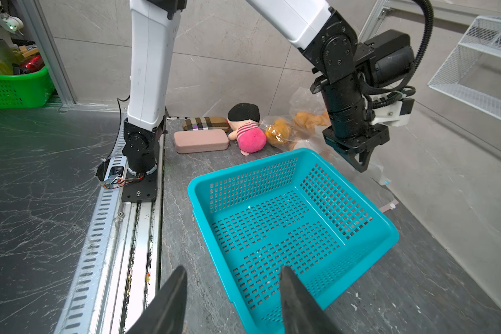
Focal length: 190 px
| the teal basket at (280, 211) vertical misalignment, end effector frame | Down by 21.7 centimeters. |
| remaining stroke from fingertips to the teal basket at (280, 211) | 31.5 centimeters. |
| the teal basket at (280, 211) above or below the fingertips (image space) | Above. |
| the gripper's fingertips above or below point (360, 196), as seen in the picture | Below. |
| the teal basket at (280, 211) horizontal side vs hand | Right. |
